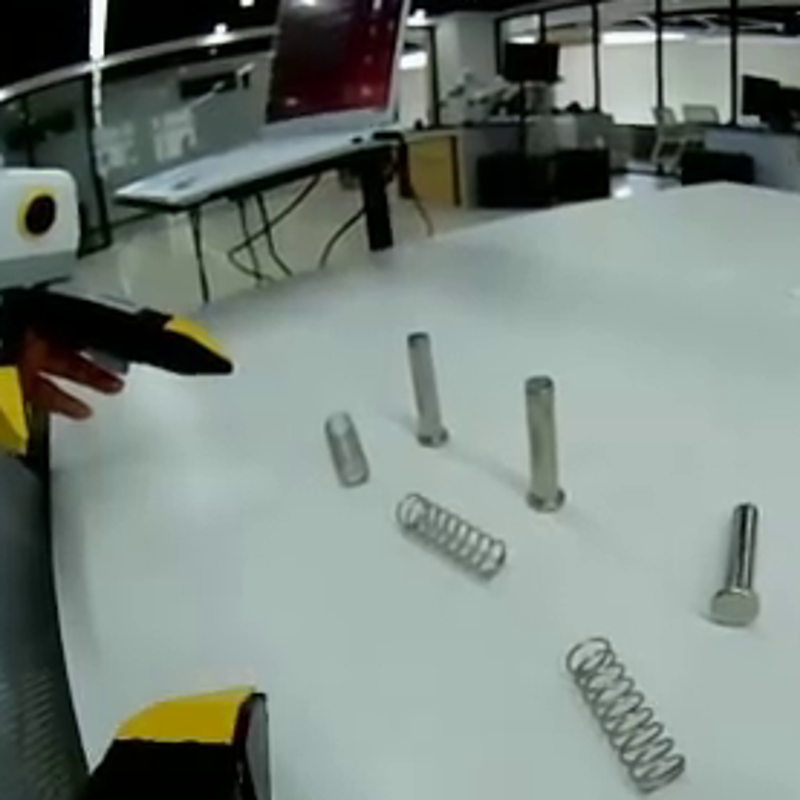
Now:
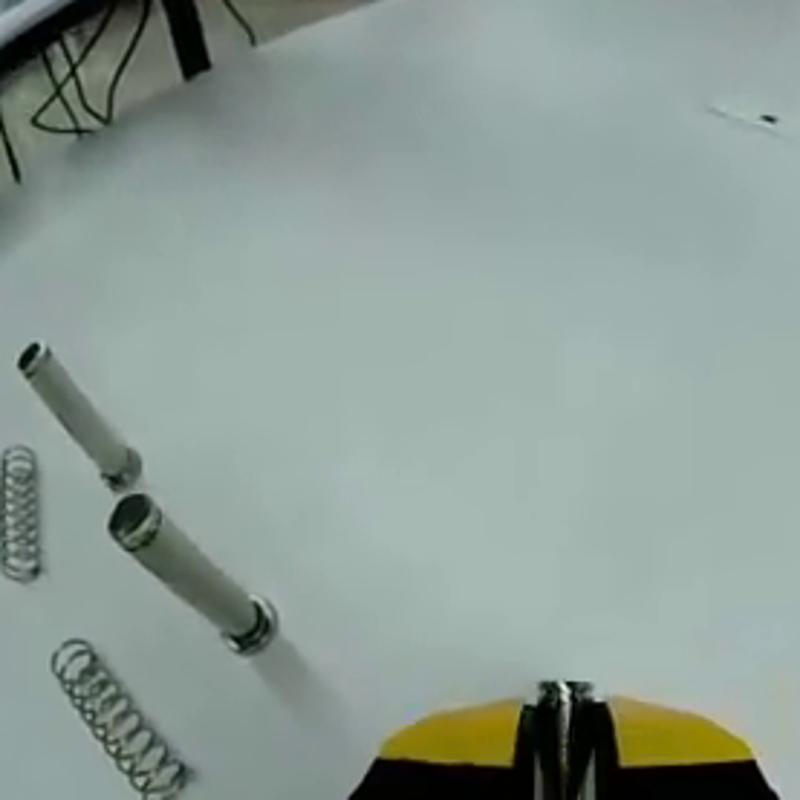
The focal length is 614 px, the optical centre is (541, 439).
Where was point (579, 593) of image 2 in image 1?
[739, 488]
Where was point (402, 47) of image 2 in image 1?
[563, 248]
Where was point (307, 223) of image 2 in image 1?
[534, 340]
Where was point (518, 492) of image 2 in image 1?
[699, 452]
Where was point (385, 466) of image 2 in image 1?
[621, 441]
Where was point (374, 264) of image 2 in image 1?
[589, 362]
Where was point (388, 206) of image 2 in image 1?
[589, 336]
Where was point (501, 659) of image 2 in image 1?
[701, 511]
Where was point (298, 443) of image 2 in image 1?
[563, 431]
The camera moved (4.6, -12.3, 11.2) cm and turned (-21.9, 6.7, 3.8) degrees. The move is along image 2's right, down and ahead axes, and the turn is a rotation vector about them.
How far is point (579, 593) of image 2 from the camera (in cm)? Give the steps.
Same point in image 1: (739, 488)
Lens distortion: small
Corrected for the turn = (739, 488) rotated by (21.9, -6.7, -3.8) degrees = (664, 238)
Shift in y = 238 − 593 = -355 px
Pixels from centre = 238 − 439 = -201 px
Depth = (focal length × move down − pixels from centre × move ahead) ÷ shift = (614 × (-12.3) − (-201) × 11.2) ÷ (-355) = (-7552.2 − (-2251.2)) ÷ (-355) = -5301 ÷ (-355) = 14.9 cm
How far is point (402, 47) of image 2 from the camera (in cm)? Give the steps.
Same point in image 1: (563, 248)
Lens distortion: too large to triangulate
Depth ≈ 42.0 cm
